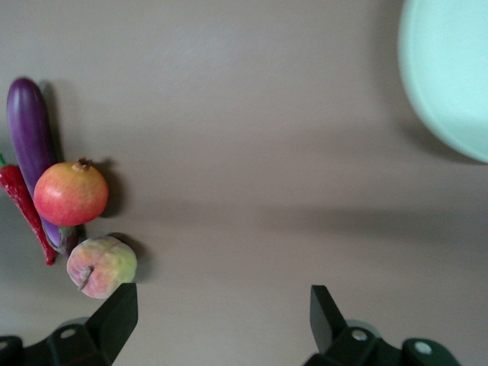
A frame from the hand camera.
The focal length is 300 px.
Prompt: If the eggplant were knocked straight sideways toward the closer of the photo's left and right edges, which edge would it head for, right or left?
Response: left

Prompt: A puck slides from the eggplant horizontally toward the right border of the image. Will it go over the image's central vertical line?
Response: yes

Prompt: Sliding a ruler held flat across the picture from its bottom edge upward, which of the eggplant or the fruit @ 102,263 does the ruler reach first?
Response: the fruit

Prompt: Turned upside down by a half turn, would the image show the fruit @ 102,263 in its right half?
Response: yes

